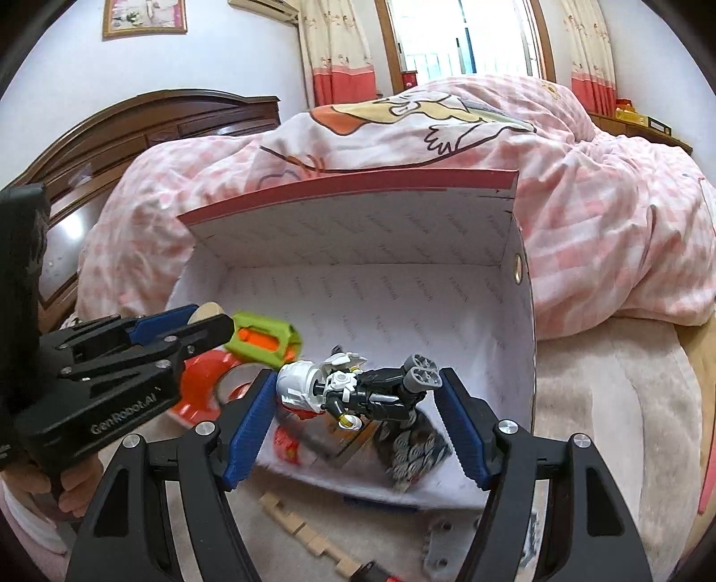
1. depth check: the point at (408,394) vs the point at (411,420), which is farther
The point at (411,420).
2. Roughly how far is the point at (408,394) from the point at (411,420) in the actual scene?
3.3 cm.
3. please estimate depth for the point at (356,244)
21.5 cm.
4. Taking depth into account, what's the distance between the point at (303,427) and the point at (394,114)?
27.7 cm.
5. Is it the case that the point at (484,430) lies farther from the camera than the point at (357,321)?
No.
